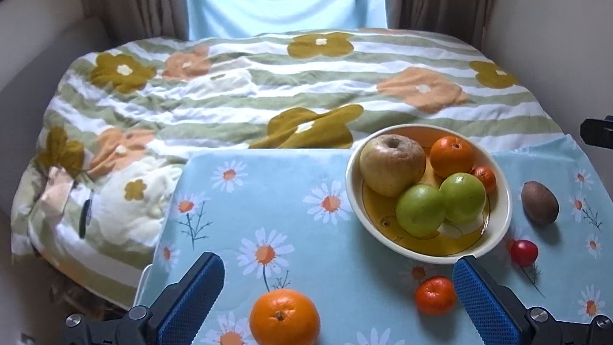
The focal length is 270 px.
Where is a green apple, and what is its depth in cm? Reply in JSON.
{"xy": [421, 205], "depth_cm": 24.8}
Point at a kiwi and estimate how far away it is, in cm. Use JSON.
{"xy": [541, 207], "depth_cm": 27.3}
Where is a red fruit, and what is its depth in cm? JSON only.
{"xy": [524, 251], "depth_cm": 24.3}
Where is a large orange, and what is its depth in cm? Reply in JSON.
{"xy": [284, 320], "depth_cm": 18.5}
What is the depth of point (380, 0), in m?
1.269
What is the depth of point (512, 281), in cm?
24.3
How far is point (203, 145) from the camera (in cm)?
66.7
